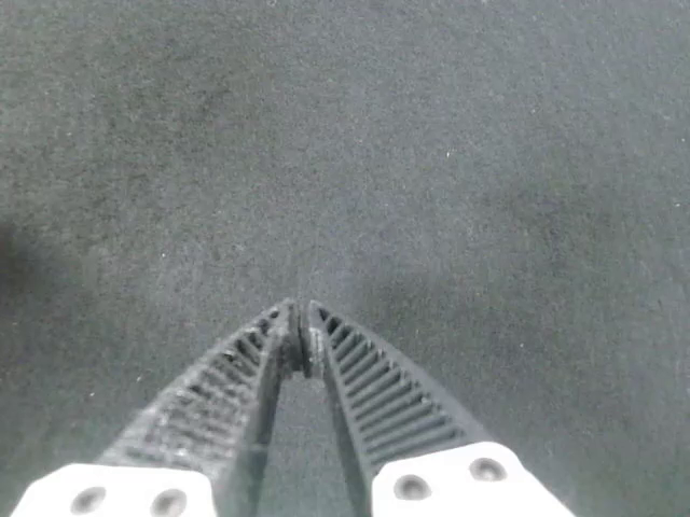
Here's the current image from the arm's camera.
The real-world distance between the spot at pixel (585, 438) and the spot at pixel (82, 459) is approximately 0.168 m.
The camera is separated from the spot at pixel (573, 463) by 0.169 m.
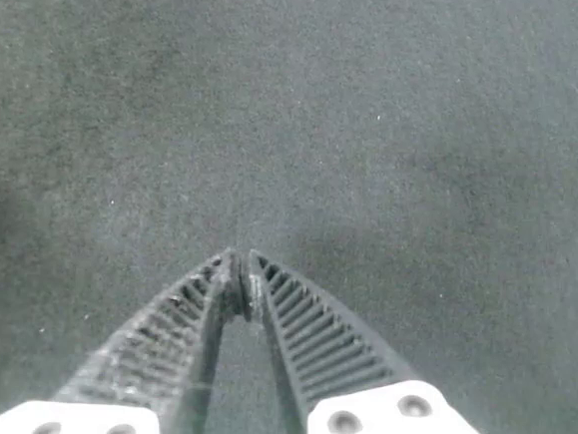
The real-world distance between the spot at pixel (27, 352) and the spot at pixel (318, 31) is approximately 0.177 m.
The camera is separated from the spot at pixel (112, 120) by 0.182 m.
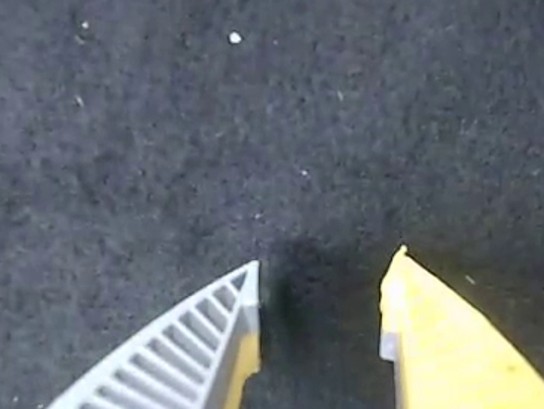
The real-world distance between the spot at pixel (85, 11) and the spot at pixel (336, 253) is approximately 0.066 m.
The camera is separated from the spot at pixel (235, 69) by 0.125 m.
